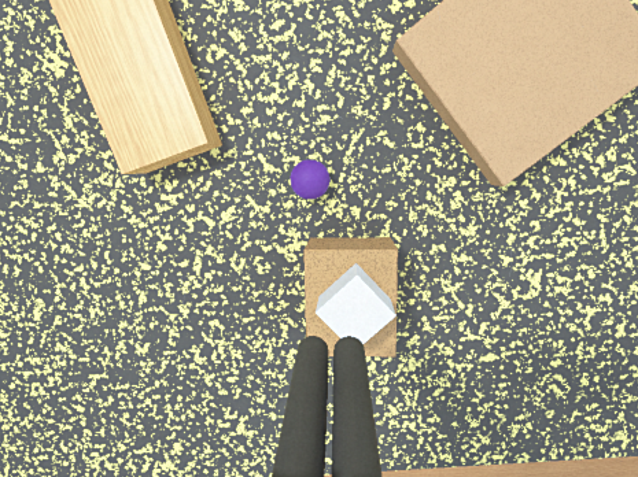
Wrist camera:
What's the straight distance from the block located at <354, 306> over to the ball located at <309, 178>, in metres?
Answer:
0.086 metres or so.
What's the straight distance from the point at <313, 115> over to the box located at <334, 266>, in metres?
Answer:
0.102 metres or so.
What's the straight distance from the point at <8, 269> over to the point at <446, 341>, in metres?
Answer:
0.315 metres or so.
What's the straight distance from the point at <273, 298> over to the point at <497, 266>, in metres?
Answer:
0.155 metres or so.
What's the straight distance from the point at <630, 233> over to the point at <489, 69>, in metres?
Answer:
0.147 metres or so.
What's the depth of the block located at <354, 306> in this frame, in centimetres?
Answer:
22.9 centimetres, roughly.
